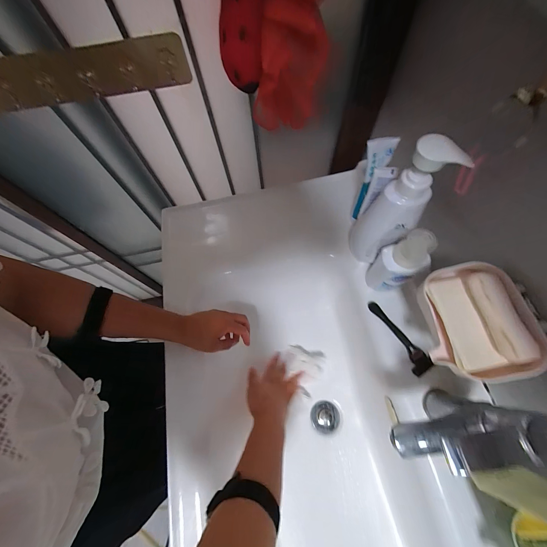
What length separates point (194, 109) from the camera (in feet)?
1.278

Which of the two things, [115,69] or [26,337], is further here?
[115,69]

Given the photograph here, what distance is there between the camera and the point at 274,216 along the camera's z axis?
592mm

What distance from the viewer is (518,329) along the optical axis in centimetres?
25.6

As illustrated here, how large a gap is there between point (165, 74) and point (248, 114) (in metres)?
0.128

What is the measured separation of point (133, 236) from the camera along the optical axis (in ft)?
2.190

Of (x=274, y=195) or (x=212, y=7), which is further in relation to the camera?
(x=274, y=195)

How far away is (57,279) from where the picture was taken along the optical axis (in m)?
0.315

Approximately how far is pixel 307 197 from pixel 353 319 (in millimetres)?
304

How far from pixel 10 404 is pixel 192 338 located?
0.732ft

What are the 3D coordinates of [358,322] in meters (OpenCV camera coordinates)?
(0.189, 0.109, 0.528)

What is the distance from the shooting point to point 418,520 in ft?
1.332

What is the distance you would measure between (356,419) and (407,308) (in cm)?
25.5

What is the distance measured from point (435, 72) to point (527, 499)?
2.199 feet

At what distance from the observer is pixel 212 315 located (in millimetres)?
436

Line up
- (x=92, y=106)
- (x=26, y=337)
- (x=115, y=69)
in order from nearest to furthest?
(x=26, y=337) < (x=115, y=69) < (x=92, y=106)

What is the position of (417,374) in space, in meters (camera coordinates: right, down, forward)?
(0.238, 0.167, 0.393)

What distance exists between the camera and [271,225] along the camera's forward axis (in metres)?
0.605

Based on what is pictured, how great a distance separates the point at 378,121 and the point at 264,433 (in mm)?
659

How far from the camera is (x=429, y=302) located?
0.973 ft

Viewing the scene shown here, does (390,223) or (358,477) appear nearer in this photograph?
(390,223)

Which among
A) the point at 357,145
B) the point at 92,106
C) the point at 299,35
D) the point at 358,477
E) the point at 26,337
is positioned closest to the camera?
the point at 26,337

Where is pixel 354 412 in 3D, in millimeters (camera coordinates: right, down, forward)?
(170, 291, 497)
